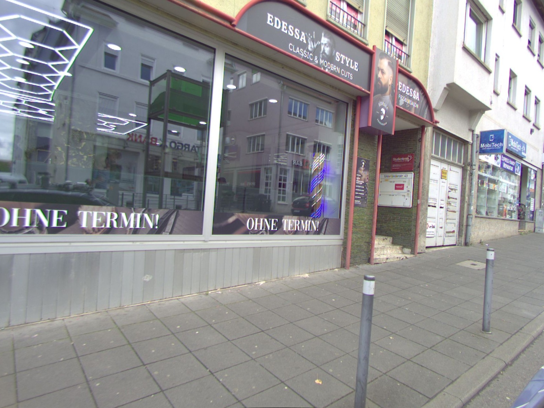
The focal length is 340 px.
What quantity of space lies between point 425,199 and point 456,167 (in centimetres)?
232

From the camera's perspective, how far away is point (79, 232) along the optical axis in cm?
361

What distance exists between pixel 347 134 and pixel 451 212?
5.28 metres

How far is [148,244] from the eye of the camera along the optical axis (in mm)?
4098

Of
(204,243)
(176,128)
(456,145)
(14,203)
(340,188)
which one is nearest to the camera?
(14,203)

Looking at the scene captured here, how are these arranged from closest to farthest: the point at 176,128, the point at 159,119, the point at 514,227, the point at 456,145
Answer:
the point at 159,119 → the point at 456,145 → the point at 514,227 → the point at 176,128

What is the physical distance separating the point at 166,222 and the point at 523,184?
17874 millimetres

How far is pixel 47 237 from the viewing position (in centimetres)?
347

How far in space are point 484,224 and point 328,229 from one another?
7536mm

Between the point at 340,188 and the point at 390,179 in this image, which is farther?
the point at 390,179

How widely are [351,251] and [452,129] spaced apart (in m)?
5.09

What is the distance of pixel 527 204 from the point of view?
15.2m

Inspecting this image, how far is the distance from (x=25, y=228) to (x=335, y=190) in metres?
4.89

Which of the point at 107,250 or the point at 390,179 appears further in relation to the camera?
the point at 390,179

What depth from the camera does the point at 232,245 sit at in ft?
15.8

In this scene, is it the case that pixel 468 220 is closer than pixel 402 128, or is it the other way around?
pixel 402 128

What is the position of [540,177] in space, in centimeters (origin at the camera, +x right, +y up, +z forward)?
(1228, 115, 1511)

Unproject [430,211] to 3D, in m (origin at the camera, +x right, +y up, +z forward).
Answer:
(4.20, -0.20, 8.79)

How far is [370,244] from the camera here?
6.95m

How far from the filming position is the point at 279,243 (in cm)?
535

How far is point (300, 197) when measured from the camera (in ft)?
20.1

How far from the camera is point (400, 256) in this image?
7.47 meters

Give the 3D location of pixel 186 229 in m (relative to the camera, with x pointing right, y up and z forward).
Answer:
(-1.10, -0.31, 4.39)
